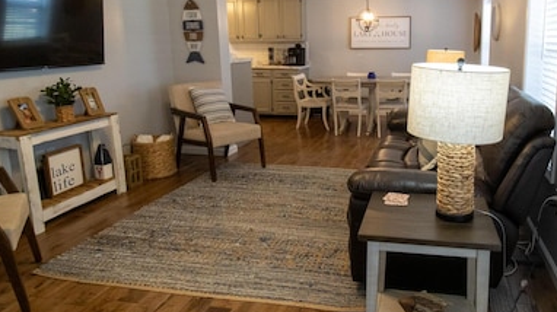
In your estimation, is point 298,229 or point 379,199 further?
point 298,229

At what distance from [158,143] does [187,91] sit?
0.65m

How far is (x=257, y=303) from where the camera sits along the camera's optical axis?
7.37ft

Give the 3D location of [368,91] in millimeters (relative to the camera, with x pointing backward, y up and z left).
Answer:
(-6212, 956, -1334)

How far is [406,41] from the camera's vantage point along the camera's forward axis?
7339 mm

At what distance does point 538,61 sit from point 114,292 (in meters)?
3.04

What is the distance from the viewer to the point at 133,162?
421 centimetres

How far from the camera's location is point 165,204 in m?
3.66

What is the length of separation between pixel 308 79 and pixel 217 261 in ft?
16.6

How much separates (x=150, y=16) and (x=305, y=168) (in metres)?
2.30

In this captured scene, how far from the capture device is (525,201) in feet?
6.13

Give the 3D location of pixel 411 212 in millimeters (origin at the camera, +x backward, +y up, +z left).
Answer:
(-1718, -229, -546)

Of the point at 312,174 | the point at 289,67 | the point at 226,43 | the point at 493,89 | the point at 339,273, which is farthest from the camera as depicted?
the point at 289,67

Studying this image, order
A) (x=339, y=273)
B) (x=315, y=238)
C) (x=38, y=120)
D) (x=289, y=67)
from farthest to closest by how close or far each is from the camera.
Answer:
(x=289, y=67) > (x=38, y=120) > (x=315, y=238) > (x=339, y=273)

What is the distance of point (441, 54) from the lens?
3458mm

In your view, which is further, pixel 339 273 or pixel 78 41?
pixel 78 41

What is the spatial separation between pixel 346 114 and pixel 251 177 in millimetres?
2653

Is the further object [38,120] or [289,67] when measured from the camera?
[289,67]

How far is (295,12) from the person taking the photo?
24.6 feet

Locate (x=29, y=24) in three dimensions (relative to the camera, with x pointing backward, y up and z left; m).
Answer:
(-3.38, 0.96, 1.76)

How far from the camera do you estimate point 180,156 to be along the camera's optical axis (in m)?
4.74

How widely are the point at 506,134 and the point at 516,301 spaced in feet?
2.71

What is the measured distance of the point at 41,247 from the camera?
305 centimetres
